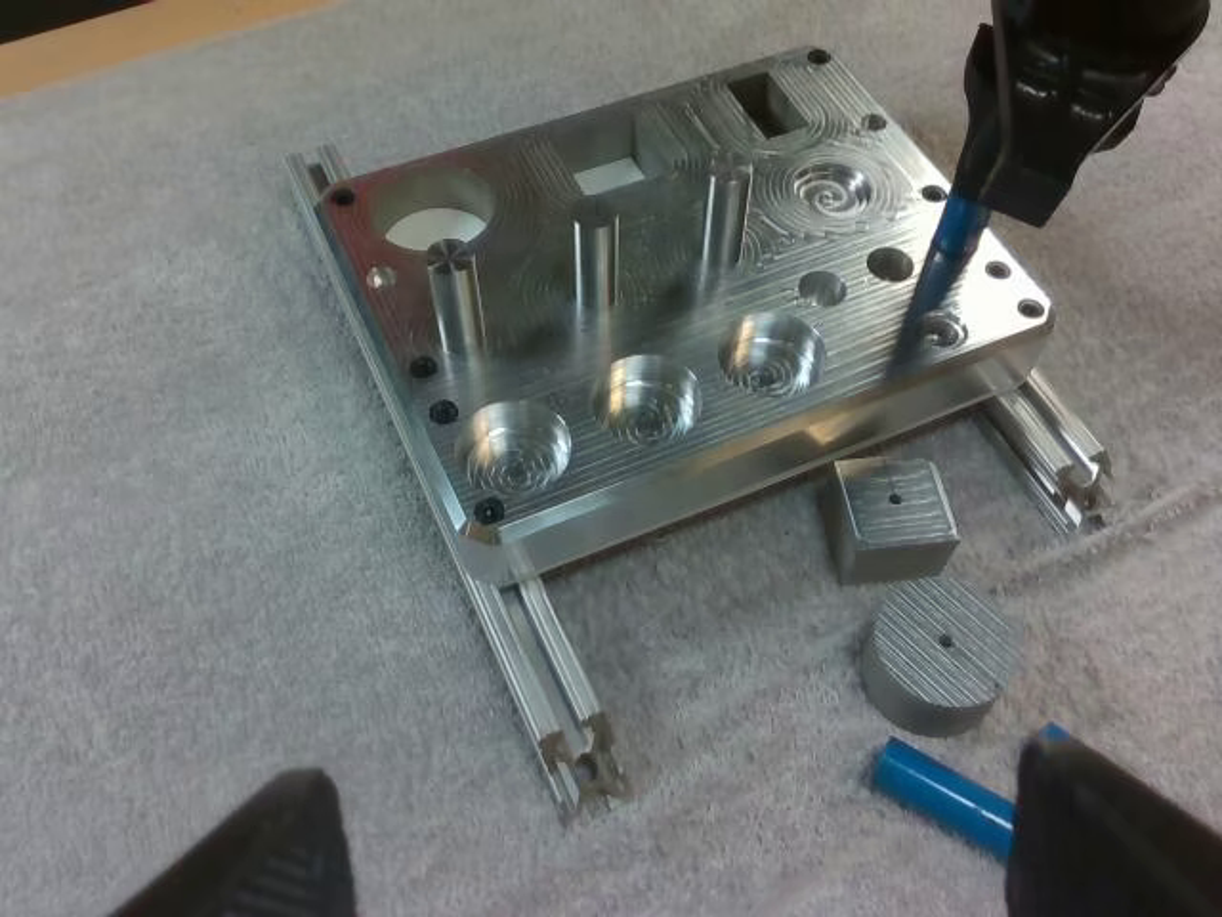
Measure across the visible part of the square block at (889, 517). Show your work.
Real size: about 4.5 cm
Edge pixels: (826, 525), (951, 511)
Size in the image = sqrt((951 - 826)^2 + (525 - 511)^2) = 126 px
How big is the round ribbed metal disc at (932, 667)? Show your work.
Real size: about 5.2 cm
Edge pixels: (903, 727), (971, 590)
Size in the image = sqrt((971 - 903)^2 + (727 - 590)^2) = 153 px
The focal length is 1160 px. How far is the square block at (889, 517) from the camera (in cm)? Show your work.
Depth = focal length * real size / size in the image = 1160 * 4.5 / 126 = 41.4 cm
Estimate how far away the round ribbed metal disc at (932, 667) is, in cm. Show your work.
Depth = focal length * real size / size in the image = 1160 * 5.2 / 153 = 39.4 cm
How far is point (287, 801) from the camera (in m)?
0.088
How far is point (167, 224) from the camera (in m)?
0.517
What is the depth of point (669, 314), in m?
0.427
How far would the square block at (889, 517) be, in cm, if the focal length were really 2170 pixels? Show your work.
Depth = focal length * real size / size in the image = 2170 * 4.5 / 126 = 77.5 cm
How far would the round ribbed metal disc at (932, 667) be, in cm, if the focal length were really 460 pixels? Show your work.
Depth = focal length * real size / size in the image = 460 * 5.2 / 153 = 15.6 cm
